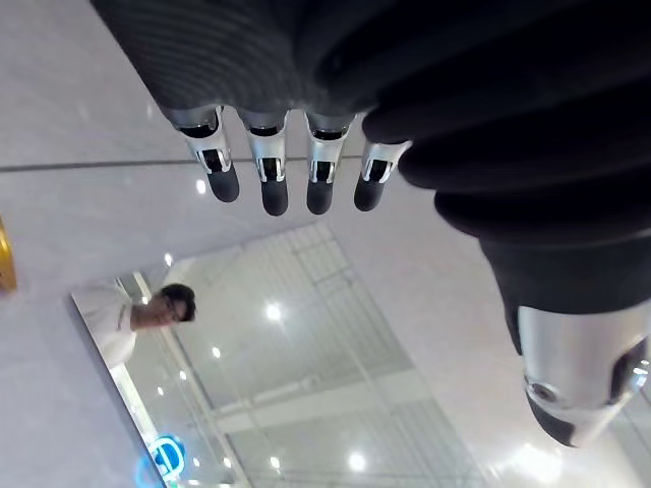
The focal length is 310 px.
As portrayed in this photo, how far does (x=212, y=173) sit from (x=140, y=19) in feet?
0.313

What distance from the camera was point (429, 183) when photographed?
0.096m

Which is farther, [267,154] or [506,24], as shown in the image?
[267,154]

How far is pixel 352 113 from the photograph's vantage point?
0.086 meters

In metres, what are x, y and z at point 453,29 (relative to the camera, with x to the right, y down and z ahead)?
(0.021, -0.040, 0.055)

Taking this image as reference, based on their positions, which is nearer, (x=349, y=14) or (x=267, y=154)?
(x=349, y=14)

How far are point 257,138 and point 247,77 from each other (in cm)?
8.2

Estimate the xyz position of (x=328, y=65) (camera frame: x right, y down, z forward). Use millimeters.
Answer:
(-1, -41, 66)

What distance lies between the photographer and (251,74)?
0.072 metres

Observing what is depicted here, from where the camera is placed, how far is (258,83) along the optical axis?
2.92 inches

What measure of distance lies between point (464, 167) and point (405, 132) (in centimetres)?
1.8

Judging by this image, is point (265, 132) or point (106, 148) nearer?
point (265, 132)

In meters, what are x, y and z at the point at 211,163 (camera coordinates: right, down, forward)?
(-0.058, -0.043, 0.146)

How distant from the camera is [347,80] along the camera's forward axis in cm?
6.9

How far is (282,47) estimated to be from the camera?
0.063m

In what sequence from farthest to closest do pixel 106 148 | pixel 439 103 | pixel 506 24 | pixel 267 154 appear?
1. pixel 106 148
2. pixel 267 154
3. pixel 439 103
4. pixel 506 24

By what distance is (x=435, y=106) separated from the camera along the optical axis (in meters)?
0.075

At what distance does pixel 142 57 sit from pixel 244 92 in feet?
0.073

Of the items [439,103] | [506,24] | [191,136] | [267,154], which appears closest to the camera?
[506,24]

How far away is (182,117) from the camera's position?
0.314 ft

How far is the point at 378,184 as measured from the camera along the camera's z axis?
191 millimetres

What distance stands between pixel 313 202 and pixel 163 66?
0.432 ft
